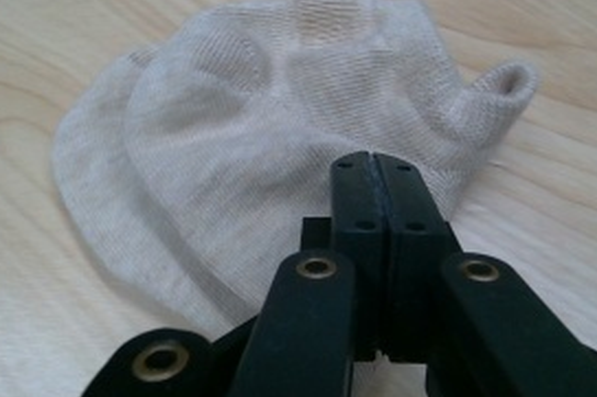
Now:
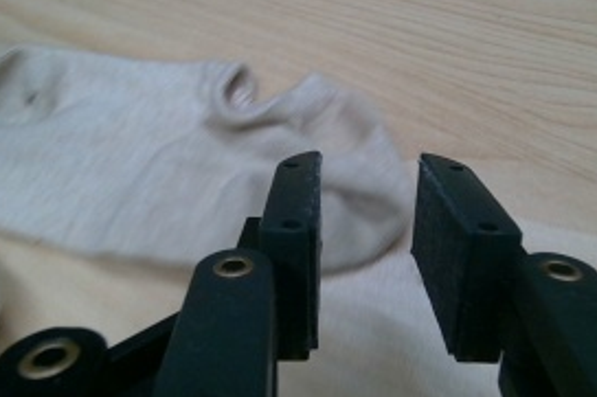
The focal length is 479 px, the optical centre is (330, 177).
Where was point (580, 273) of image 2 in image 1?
on the gripper
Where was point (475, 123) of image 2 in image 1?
out of view
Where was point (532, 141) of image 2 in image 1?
out of view
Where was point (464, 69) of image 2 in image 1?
out of view
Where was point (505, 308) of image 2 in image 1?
on the gripper
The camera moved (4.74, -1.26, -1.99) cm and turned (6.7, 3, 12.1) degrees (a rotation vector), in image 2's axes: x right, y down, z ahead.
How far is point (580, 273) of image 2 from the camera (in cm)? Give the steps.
Match in image 1: it moves with the camera, so can't triangulate
Estimated depth ≈ 7.0 cm
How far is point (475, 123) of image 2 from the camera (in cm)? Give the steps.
Match in image 1: out of view, so can't triangulate
Estimated depth ≈ 17.0 cm
